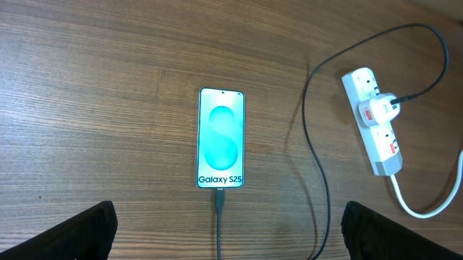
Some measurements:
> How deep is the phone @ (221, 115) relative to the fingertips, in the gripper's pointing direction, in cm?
25.3
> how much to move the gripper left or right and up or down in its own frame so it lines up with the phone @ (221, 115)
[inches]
0.6 left, 2.4 down
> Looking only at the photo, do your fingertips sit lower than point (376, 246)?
no
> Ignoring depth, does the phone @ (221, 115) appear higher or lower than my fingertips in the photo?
higher
